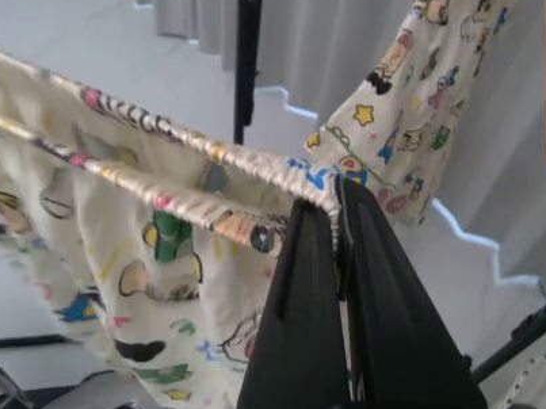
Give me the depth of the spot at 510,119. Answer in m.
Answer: 1.15
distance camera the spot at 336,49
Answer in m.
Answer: 1.46
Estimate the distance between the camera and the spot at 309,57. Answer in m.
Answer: 1.58
